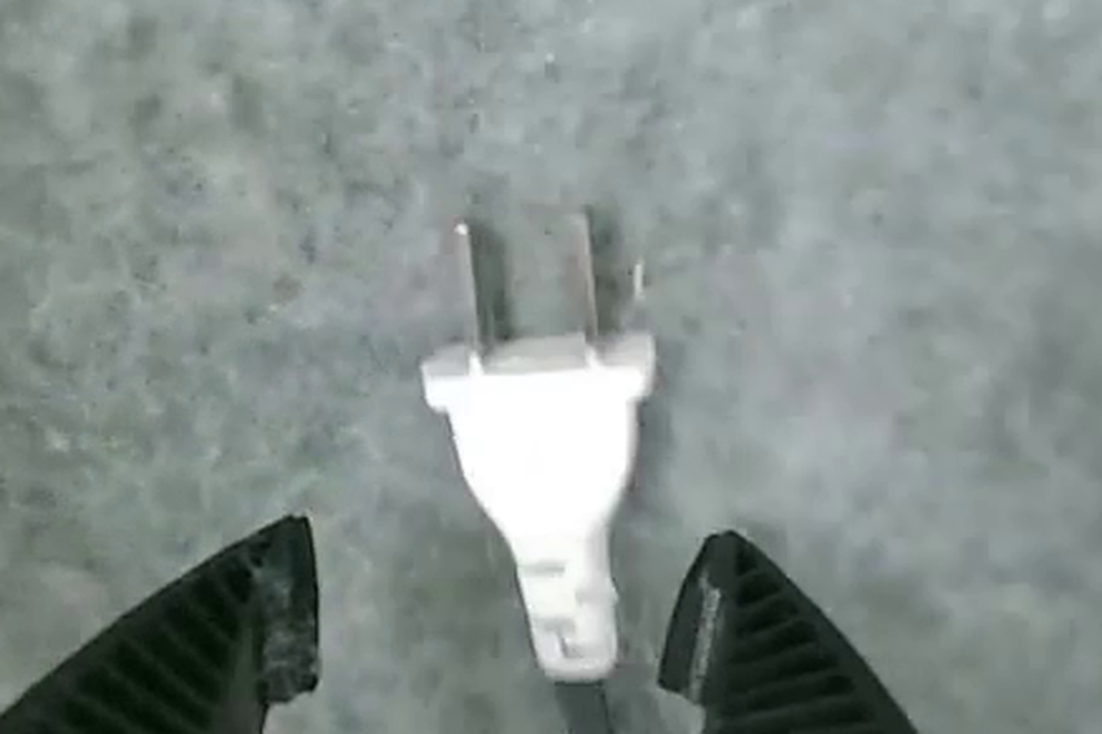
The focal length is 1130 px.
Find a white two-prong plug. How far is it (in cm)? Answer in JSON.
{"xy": [543, 412], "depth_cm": 12.9}
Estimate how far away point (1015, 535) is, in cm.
12.7
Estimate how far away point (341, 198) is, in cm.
12.8
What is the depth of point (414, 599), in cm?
14.8
